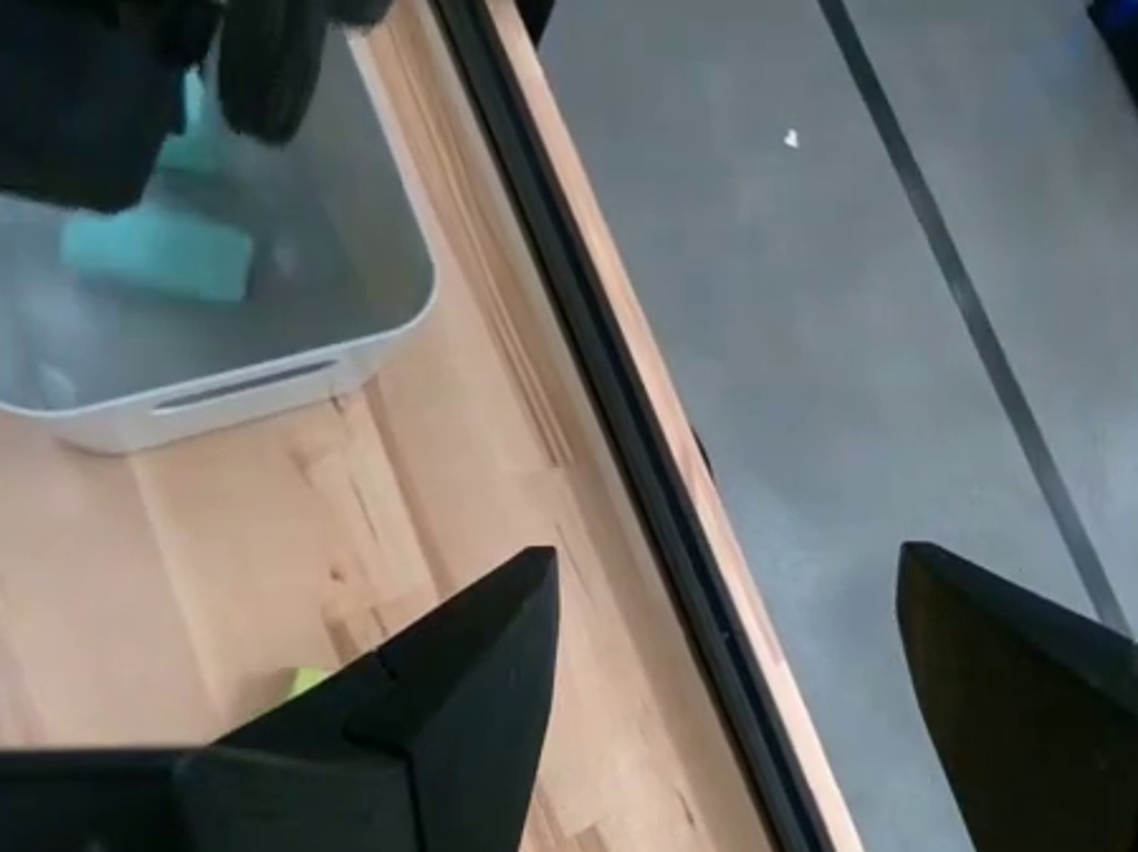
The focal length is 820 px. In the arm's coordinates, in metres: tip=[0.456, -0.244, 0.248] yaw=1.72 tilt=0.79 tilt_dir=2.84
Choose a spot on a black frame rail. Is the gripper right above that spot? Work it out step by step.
Black frame rail: at (630, 423)
Where the gripper would land: (431, 673)
Gap right in the picture ≈ 0.078 m
Gap up in the picture ≈ 0.114 m
Picture right, in the arm's axes = (cos(yaw), sin(yaw)) = (cos(1.72), sin(1.72)) = (-0.149, 0.989)
Picture up, in the arm's axes = (-sin(yaw), cos(yaw)) = (-0.989, -0.149)
Move = gap right × picture right + gap up × picture up = 0.078 × (-0.149, 0.989) + 0.114 × (-0.989, -0.149) = (-0.124, 0.060) m
New position = tip + move = (0.456, -0.244) + (-0.124, 0.060) = (0.332, -0.184) m
Length of the move = √((-0.124)² + 0.060²) = 0.138 m
Lined up (within 0.02 m)? 0.138 ≥ 0.02, so no
